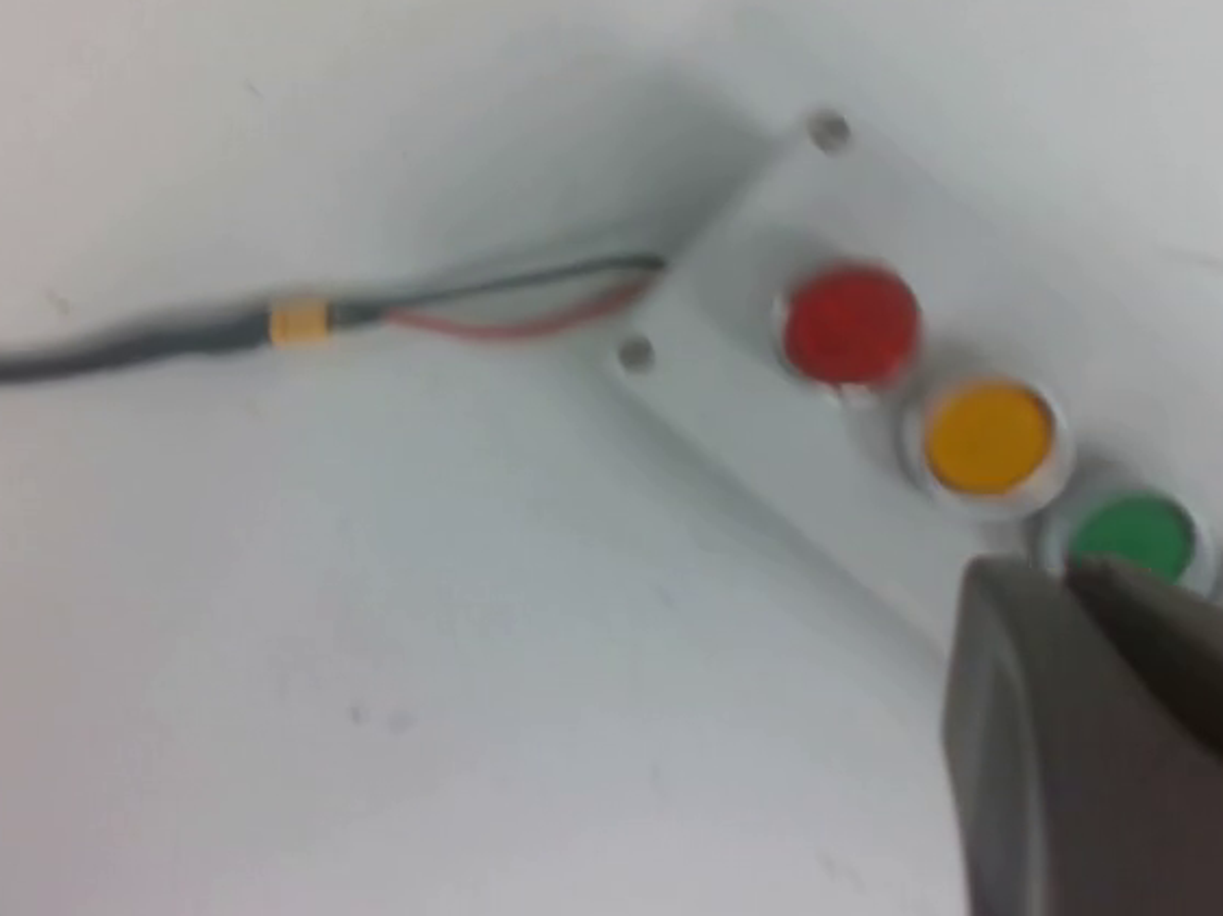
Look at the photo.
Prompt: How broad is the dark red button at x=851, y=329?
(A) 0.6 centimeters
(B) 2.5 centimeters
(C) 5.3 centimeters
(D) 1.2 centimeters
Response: B

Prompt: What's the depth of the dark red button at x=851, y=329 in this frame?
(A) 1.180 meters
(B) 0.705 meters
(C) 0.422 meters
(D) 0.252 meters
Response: D

